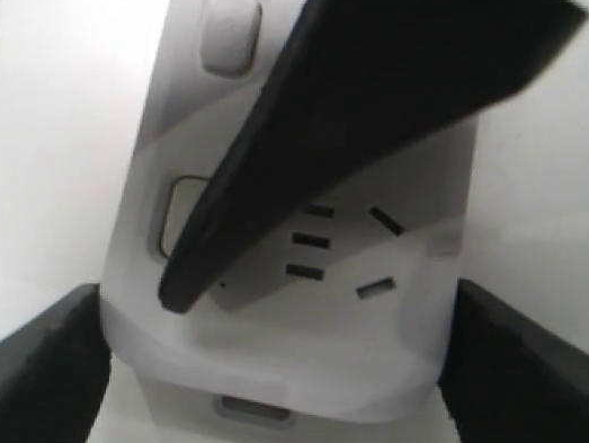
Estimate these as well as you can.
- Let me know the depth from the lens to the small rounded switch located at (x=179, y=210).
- 11 cm.
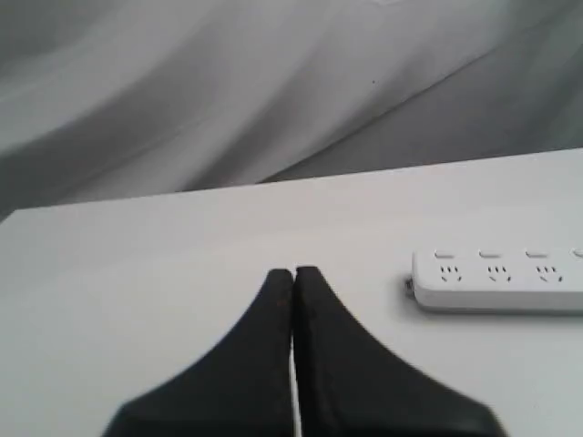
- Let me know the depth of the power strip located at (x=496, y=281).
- 40 cm.
